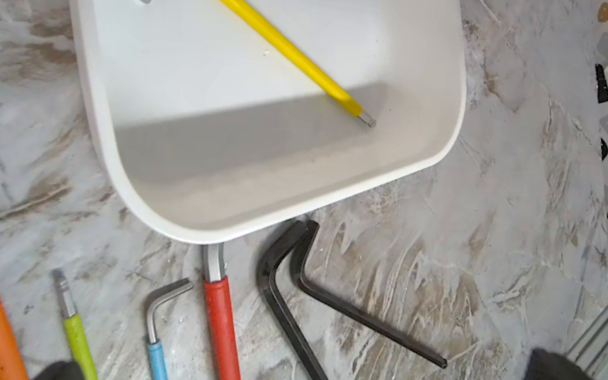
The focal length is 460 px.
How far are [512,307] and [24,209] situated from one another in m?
0.47

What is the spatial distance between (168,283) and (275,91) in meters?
0.12

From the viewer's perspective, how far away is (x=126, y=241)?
9.72 inches

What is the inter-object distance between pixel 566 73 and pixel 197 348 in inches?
20.56

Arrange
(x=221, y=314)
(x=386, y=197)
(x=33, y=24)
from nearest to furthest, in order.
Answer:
(x=33, y=24) → (x=221, y=314) → (x=386, y=197)

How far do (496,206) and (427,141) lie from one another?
0.632 feet

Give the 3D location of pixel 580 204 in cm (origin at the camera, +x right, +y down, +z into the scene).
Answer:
(35.9, 1.5, 60.2)

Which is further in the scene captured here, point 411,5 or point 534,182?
point 534,182

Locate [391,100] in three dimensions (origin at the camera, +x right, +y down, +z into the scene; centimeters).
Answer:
(6.8, -6.6, 34.8)

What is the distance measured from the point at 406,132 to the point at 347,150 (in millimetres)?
46

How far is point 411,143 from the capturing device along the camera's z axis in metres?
0.33

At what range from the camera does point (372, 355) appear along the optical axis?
0.37 meters

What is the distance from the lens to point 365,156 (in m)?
0.32

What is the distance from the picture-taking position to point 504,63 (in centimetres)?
46.1

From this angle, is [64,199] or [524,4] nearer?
[64,199]

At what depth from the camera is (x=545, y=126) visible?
0.53m

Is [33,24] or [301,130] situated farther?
[301,130]

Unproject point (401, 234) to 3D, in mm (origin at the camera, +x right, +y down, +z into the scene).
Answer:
(80, 32, 384)

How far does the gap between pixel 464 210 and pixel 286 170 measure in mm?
215

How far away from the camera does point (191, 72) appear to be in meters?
0.25

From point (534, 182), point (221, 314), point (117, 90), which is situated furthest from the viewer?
point (534, 182)

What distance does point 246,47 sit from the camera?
0.893 feet

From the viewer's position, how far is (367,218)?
0.36 metres
